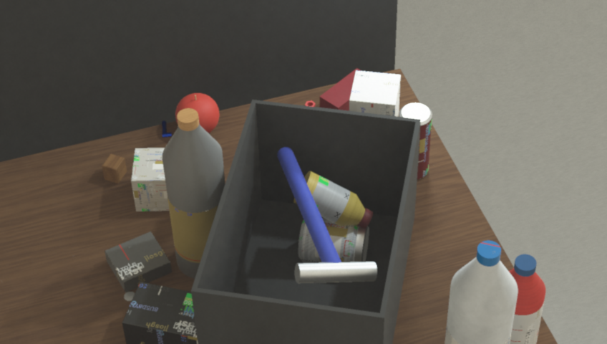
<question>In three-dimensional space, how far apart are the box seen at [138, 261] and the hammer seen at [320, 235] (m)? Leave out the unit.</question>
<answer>0.35</answer>
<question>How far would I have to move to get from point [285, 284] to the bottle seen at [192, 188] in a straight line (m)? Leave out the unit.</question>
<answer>0.24</answer>
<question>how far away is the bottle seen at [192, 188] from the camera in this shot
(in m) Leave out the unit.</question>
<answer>1.85</answer>
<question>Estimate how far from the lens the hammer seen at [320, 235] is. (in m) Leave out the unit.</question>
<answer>1.80</answer>
